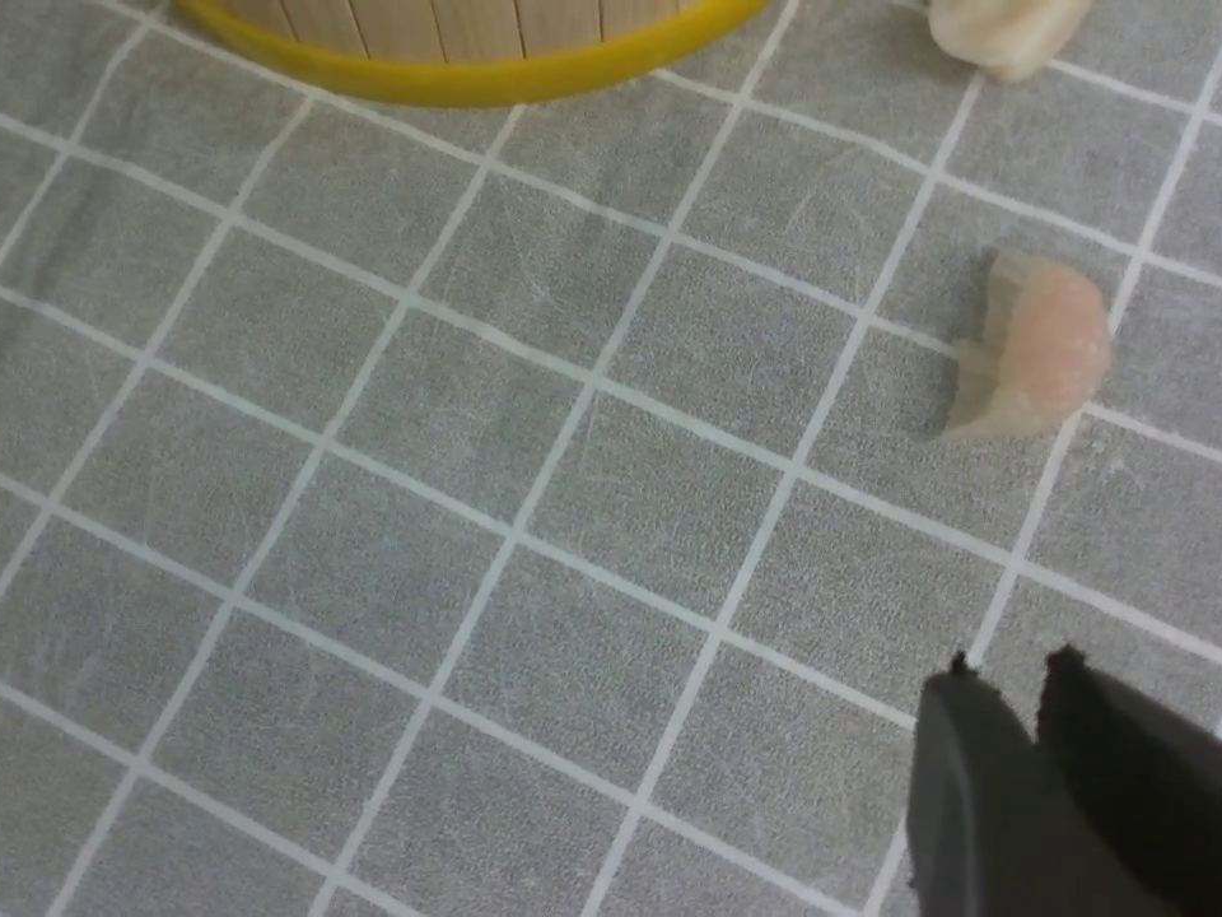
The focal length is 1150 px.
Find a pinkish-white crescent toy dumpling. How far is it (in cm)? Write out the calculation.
Position in the image: (1032, 371)
Edges: (1020, 435), (1048, 259)
Span in pixels = sqrt((1048 - 1020)^2 + (435 - 259)^2) = 178 px
Real span ≈ 3.9 cm
Distance from the camera = focal length * real span / span in pixels = 1150 * 3.9 / 178 = 25.2 cm
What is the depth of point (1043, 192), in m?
0.269
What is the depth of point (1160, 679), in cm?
23.4
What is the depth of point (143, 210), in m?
0.286
